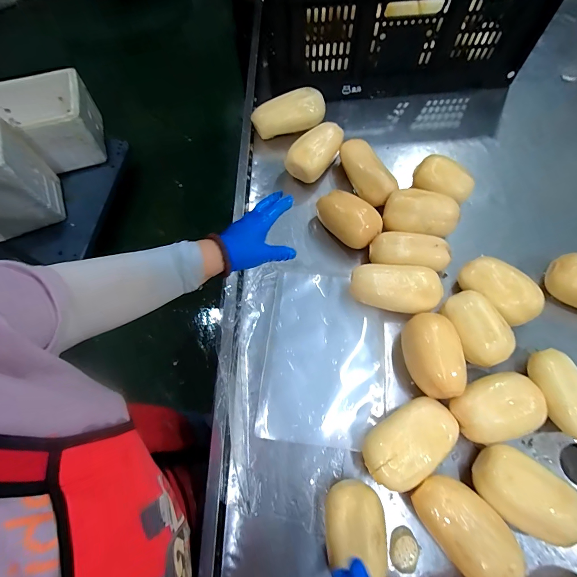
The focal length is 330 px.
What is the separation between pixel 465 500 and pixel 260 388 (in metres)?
0.316

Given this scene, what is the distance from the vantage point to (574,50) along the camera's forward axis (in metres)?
0.891

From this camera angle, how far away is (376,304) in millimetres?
555

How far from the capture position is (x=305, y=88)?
0.716 m

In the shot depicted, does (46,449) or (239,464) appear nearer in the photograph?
(46,449)

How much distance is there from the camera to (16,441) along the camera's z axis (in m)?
0.190

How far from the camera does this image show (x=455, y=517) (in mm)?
407

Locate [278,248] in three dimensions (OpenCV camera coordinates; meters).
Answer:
(-0.014, -0.060, 0.492)

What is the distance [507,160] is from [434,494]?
2.275 ft

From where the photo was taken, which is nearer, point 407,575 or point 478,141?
point 407,575

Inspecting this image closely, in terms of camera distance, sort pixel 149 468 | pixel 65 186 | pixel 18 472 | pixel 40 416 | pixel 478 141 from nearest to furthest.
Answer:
pixel 18 472, pixel 40 416, pixel 149 468, pixel 478 141, pixel 65 186

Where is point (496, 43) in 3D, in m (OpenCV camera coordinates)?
(0.462, -0.543, 0.723)

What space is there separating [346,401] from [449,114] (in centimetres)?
70.5

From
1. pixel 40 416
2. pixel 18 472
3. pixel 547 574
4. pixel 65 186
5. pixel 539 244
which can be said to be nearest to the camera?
pixel 18 472

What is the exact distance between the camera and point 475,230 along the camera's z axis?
25.80 inches

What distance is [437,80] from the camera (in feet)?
2.569

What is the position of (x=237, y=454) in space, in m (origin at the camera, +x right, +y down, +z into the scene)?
(-0.077, 0.249, 0.490)

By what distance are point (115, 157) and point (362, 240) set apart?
140.2 cm

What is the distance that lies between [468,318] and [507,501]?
243 millimetres

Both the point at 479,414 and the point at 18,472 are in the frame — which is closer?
the point at 18,472

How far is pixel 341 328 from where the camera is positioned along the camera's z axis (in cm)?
56.9

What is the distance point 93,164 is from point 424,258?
154.7 centimetres

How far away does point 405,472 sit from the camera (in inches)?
16.93
